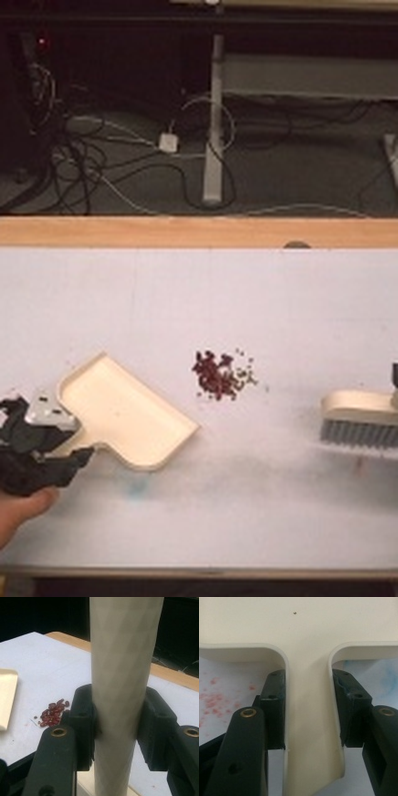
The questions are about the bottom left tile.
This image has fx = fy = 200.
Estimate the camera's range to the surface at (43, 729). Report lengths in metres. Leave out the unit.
0.33
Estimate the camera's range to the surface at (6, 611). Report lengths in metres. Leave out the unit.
1.22
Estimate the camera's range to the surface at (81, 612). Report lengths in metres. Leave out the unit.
1.53
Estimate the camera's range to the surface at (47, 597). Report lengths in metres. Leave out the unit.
1.45
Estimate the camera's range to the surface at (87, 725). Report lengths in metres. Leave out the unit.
0.08
